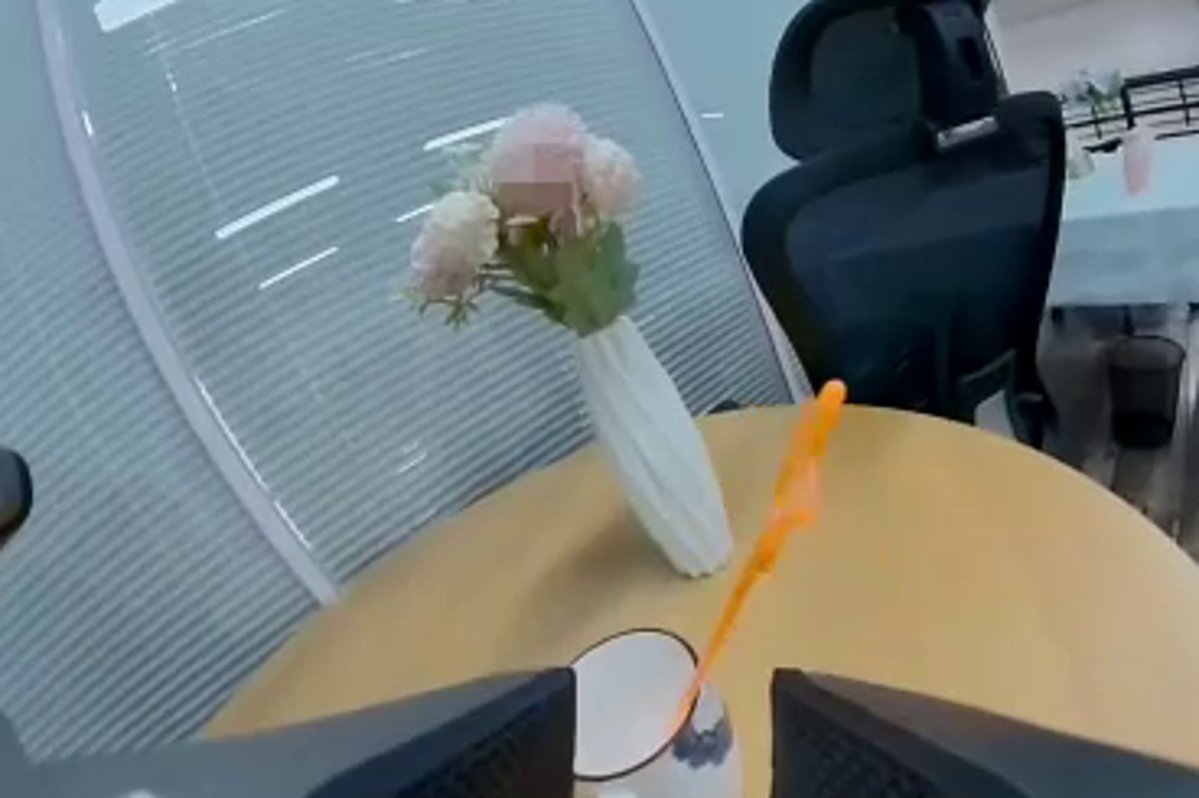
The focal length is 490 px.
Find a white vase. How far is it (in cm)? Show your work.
Position in the image: (653, 444)
Opposite edges: (616, 469), (698, 429)
Apparent size = √((698 - 616)² + (469 - 429)²) = 91 px
Real size ≈ 6.4 cm
Distance from the camera = focal length × real size / apparent size = 490 × 6.4 / 91 = 34.5 cm
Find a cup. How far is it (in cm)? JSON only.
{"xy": [666, 780], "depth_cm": 18.2}
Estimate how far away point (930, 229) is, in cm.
53.0
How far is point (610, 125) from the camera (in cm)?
91.1
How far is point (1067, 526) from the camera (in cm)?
27.8
